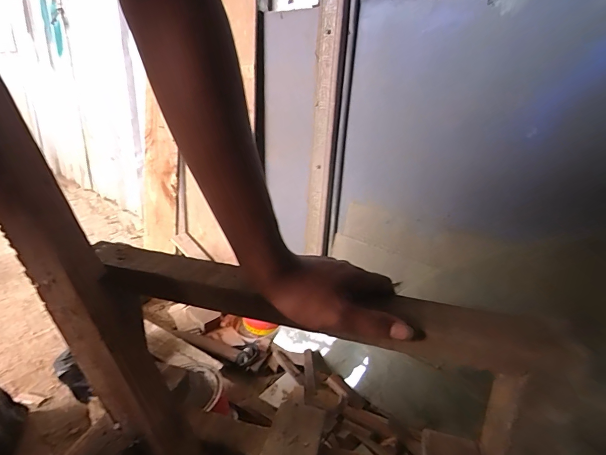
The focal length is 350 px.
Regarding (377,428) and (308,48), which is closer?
(377,428)

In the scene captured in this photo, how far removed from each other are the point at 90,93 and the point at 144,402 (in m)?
2.21

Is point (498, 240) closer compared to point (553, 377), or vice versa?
point (553, 377)

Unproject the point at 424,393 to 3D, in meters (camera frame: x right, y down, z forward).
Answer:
(0.273, 0.373, 0.799)

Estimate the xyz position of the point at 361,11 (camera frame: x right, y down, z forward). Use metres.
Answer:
(0.141, -0.517, 0.813)

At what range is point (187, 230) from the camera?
137.1 cm

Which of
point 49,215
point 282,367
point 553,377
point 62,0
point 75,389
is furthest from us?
point 62,0

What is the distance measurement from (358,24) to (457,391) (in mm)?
870

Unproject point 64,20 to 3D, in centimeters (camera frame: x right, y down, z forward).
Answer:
(-130.9, -113.8, 184.5)

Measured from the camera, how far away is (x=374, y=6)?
0.80m

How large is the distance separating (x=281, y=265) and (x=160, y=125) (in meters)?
1.22

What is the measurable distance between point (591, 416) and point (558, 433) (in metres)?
0.06

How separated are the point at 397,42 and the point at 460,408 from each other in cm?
83.1

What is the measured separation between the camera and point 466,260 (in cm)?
86.0

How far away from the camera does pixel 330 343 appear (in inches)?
37.55

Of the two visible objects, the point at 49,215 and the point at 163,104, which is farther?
the point at 49,215

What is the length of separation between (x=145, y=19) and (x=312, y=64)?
0.77 m

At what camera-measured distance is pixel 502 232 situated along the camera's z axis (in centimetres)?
79.2

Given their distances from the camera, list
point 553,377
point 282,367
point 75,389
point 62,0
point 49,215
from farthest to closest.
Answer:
point 62,0, point 282,367, point 75,389, point 49,215, point 553,377

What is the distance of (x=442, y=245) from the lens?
884 millimetres

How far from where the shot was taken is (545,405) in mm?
288

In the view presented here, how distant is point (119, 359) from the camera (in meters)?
0.35

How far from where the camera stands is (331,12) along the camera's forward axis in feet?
2.71
